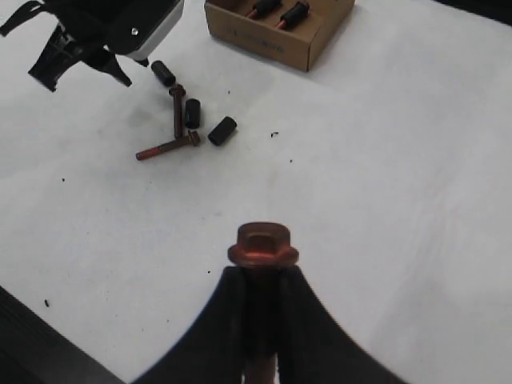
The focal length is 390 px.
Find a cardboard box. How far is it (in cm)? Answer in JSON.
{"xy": [298, 47], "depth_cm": 46.6}
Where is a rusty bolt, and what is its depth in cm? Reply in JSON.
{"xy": [177, 91], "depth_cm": 47.2}
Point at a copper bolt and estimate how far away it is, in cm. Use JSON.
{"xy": [262, 251], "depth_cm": 10.5}
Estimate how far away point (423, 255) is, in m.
0.380
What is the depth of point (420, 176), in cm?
41.9
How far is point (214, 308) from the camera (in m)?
0.084
